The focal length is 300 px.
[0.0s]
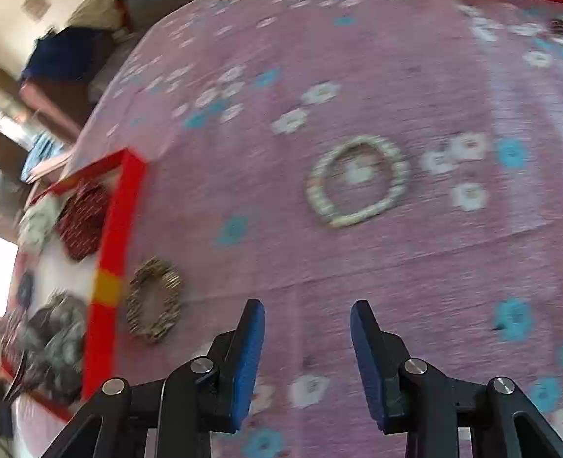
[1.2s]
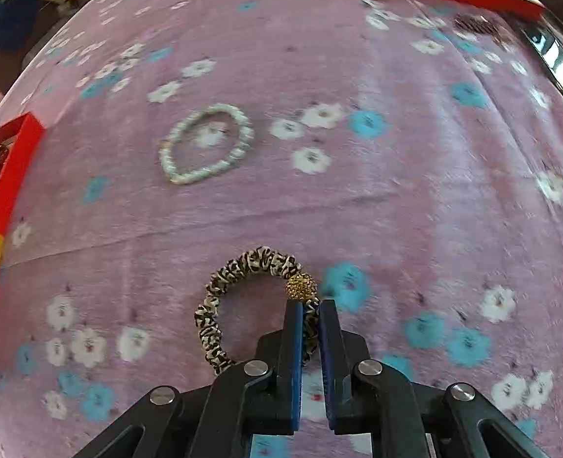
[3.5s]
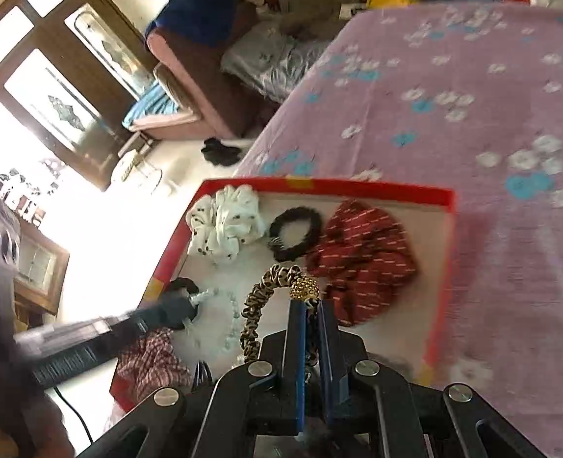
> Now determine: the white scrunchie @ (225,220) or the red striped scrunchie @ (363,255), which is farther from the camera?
white scrunchie
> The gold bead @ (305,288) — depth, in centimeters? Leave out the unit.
13.5
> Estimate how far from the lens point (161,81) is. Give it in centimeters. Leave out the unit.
155.0
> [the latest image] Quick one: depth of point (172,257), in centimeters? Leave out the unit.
31.0
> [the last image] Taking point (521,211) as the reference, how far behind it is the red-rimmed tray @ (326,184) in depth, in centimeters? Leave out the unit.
7.4
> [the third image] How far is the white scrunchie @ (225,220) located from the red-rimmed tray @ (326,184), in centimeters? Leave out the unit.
9.0
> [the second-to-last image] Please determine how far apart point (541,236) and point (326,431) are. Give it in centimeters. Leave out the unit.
15.4
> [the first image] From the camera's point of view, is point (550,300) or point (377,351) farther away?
point (550,300)
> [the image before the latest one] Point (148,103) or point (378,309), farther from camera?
point (148,103)
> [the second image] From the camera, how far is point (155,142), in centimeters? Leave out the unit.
18.8
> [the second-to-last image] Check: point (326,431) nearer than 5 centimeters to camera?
No.
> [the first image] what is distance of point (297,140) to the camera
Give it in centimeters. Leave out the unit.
20.8
